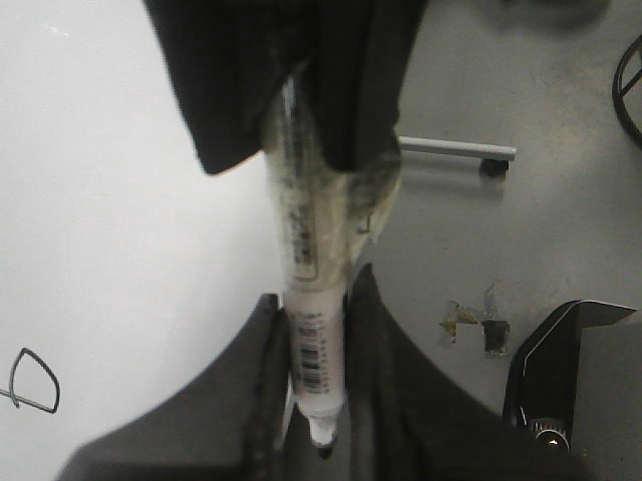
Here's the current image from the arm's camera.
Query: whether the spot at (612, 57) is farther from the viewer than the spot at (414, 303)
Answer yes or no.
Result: Yes
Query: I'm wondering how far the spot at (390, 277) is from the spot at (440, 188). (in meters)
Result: 0.28
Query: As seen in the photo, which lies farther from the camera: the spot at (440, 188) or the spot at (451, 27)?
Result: spot at (451, 27)
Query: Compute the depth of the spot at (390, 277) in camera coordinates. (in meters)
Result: 1.22
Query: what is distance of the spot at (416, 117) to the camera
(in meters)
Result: 1.44
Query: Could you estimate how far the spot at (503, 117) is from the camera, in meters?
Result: 1.37
